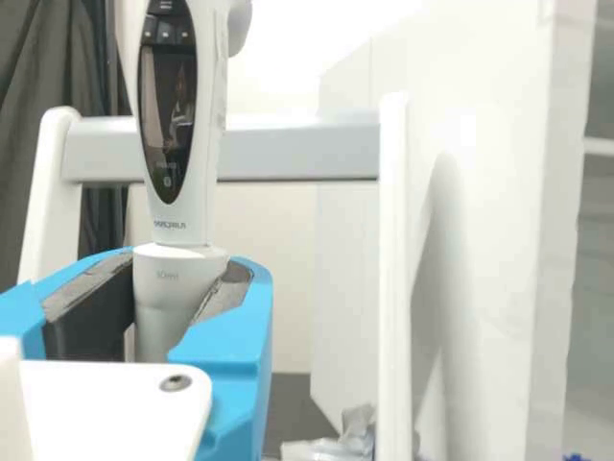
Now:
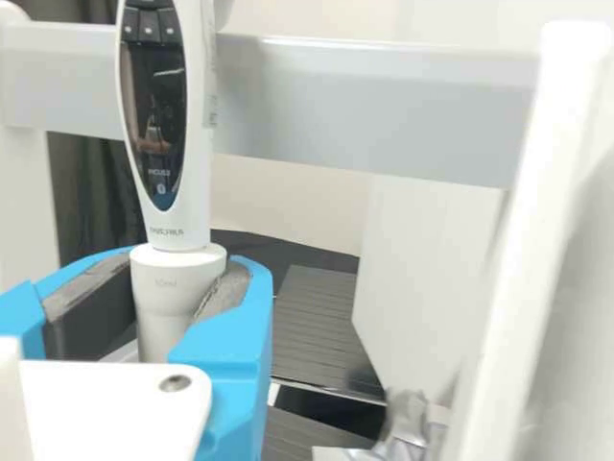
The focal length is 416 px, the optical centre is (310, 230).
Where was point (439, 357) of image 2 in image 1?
[377, 362]
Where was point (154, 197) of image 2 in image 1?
moved
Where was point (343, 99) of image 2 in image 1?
[283, 139]
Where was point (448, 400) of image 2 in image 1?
hidden
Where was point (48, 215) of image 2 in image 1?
[73, 251]
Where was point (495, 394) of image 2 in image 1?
[392, 295]
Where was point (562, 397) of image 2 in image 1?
[451, 332]
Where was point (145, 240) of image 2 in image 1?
hidden
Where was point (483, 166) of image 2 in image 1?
[361, 166]
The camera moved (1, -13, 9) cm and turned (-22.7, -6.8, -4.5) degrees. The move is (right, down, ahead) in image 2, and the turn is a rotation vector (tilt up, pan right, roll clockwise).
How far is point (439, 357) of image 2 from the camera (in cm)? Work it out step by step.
In image 1: (377, 362)
Lens distortion: small
Without the rotation = (377, 362) rotated by (22.7, 6.8, 4.5) degrees = (421, 201)
Disparity in y = 201 - 357 = -156 px
Pixels from centre = 201 - 230 = -29 px
Depth = (focal length × move down - pixels from centre × move ahead) / disparity = (416 × (-13) - (-29) × 9) / (-156) = (-5408 - (-261)) / (-156) = -5147 / (-156) = 33.0 cm
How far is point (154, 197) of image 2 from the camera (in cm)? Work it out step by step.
In image 1: it moved, so can't triangulate
Depth by eye ≈ 11.3 cm
